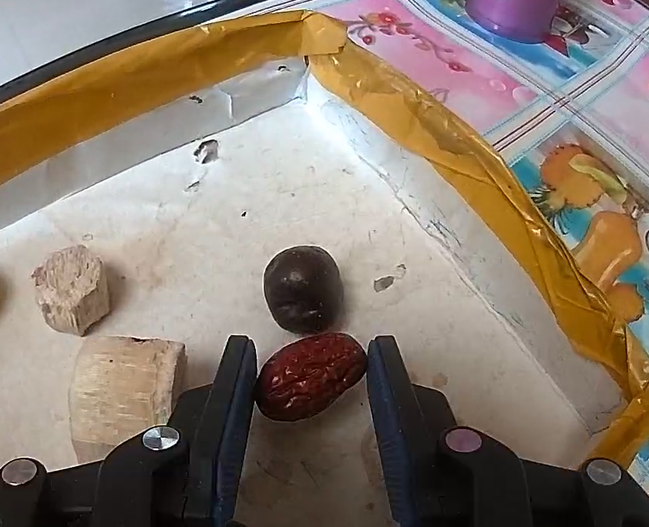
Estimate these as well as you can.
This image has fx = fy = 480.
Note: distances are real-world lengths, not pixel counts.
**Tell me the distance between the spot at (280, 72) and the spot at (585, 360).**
approximately 5.9 inches

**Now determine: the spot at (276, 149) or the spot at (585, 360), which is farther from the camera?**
the spot at (276, 149)

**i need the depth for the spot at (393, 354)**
approximately 4.4 inches

